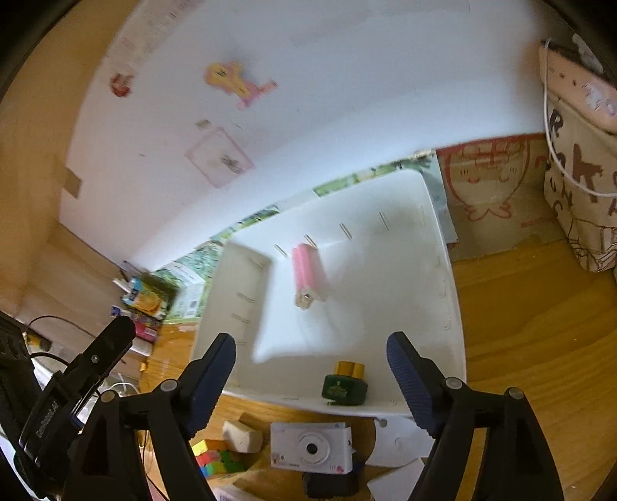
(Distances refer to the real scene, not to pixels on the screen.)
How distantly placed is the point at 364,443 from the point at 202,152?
1.259ft

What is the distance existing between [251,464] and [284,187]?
1.244 ft

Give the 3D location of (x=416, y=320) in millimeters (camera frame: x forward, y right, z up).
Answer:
(240, 113, -52)

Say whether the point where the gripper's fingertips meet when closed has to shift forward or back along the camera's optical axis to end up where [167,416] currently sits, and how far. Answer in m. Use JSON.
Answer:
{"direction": "back", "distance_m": 0.074}

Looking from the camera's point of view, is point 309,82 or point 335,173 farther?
point 335,173

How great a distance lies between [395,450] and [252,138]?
1.159ft

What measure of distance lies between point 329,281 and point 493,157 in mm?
277

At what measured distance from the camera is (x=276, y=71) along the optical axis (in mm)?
162

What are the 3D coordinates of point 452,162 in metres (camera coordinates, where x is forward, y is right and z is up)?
(0.221, 0.163, 0.128)

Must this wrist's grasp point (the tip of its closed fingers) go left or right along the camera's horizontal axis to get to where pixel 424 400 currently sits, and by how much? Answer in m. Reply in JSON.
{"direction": "right", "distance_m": 0.039}

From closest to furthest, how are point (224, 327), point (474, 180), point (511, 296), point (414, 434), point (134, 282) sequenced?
point (414, 434) < point (511, 296) < point (474, 180) < point (224, 327) < point (134, 282)

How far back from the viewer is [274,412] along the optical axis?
0.272 m

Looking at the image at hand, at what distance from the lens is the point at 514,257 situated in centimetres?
20.2

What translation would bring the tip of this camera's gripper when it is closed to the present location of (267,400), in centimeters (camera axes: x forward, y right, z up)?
(6.7, -4.3, -8.2)

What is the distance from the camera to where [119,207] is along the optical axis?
0.330 metres

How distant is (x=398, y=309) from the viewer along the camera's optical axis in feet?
0.845

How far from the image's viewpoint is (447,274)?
0.163 meters

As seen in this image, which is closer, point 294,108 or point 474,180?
point 294,108

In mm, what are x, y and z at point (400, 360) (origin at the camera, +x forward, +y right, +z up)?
(96, 39, -39)

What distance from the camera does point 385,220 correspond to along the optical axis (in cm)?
30.7

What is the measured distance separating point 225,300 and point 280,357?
123mm

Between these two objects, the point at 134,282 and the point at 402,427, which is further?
the point at 134,282

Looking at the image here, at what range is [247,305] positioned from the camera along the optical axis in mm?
383

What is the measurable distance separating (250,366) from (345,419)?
0.168 m

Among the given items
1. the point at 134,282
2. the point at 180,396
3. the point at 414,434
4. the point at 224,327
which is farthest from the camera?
the point at 134,282

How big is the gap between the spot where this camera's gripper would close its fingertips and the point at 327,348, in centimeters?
16.4

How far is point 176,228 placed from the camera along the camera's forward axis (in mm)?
375
